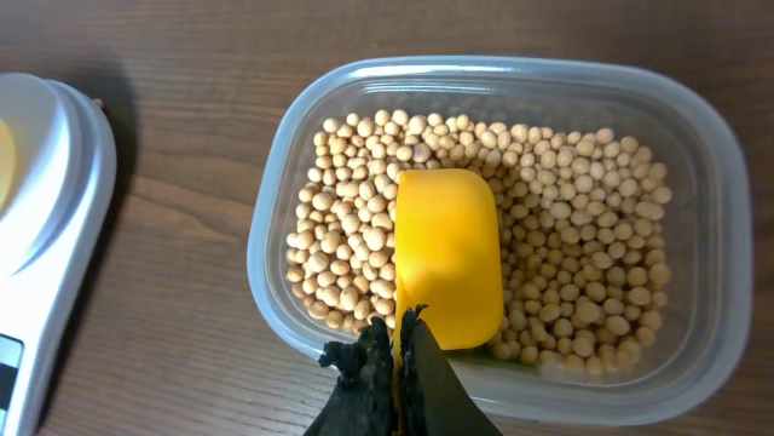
**Which vertical line of a 3x3 composition grid lies closer to the bowl at x=569, y=96: left or right?**
Right

**If the robot grabbed at the view's centre and missed the scale at x=57, y=188, on which side of the scale at x=57, y=188 did that attempt land, right or left?**
Right

